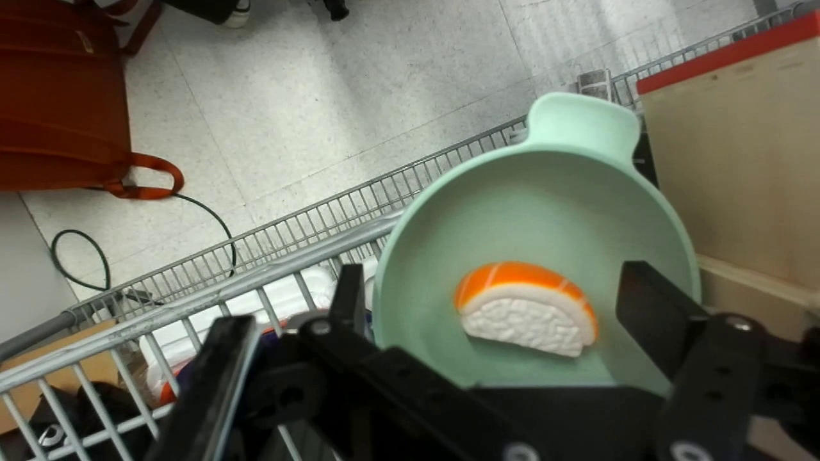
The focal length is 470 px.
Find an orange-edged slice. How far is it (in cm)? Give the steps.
Pixel: (522, 306)
Edge pixels: (456, 290), (595, 319)
Apparent size = sqrt((595 - 456)^2 + (319 - 290)^2) = 142 px
True size: about 5.6 cm
Depth = focal length * true size / apparent size = 470 * 5.6 / 142 = 18.5 cm
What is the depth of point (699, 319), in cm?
12.3
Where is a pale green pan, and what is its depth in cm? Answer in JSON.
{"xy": [548, 203], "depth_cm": 18.1}
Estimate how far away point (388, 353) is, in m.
0.099
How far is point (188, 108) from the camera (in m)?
0.897
